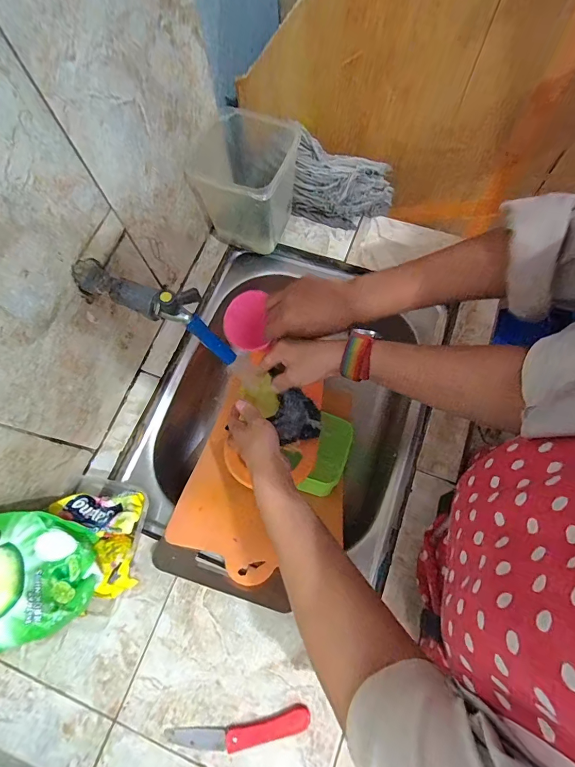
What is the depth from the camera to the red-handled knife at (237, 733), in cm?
42.4
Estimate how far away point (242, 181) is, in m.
0.506
